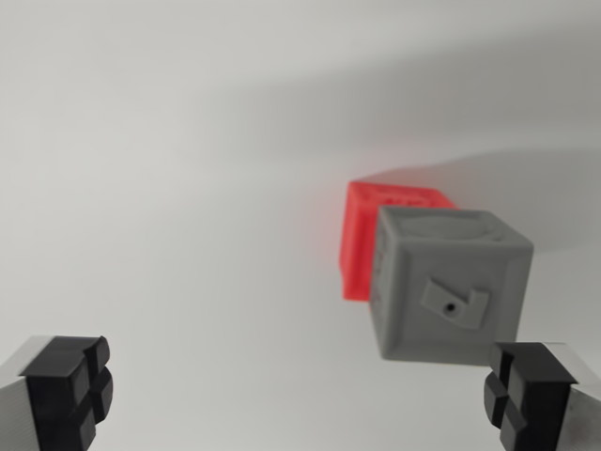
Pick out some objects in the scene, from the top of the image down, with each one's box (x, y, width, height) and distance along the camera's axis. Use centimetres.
red cube block: [339, 181, 117, 120]; 25.2 cm
gray cube block: [370, 206, 163, 159]; 19.5 cm

